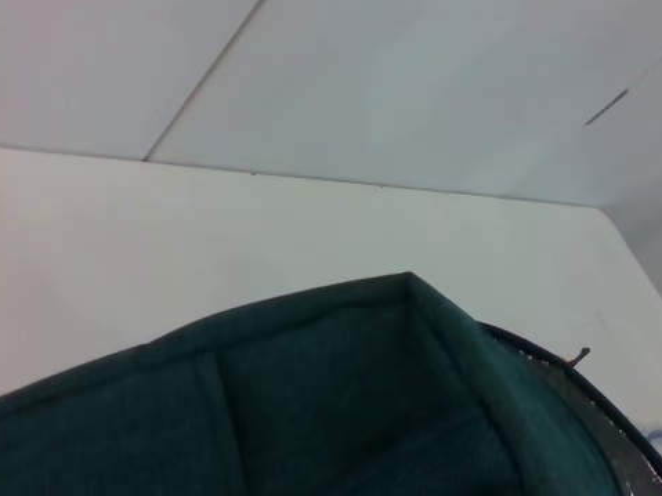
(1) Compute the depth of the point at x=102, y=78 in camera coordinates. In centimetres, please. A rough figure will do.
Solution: 43cm
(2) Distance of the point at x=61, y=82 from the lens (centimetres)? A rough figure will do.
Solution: 42cm
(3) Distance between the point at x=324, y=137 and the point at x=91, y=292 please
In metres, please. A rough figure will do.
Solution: 0.21m
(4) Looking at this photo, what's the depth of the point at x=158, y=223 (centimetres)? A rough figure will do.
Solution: 49cm
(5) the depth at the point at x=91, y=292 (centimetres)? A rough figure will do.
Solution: 43cm
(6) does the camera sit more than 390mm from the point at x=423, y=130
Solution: yes
